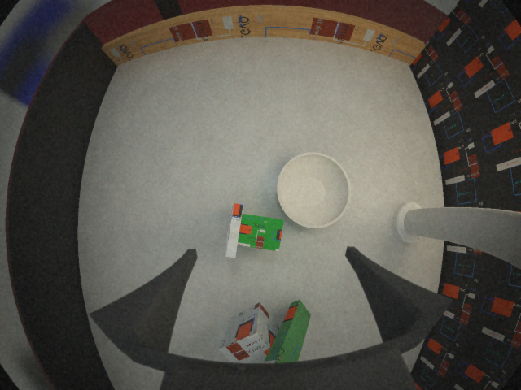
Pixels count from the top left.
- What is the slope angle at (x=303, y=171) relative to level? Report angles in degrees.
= 35
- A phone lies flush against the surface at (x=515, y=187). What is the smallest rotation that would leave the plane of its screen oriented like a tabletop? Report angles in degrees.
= 90
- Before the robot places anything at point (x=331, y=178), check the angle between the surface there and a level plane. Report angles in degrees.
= 38
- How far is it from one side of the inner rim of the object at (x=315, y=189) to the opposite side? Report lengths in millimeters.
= 124
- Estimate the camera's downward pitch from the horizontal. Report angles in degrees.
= 82
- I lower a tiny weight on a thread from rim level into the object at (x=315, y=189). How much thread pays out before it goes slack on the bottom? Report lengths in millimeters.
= 33
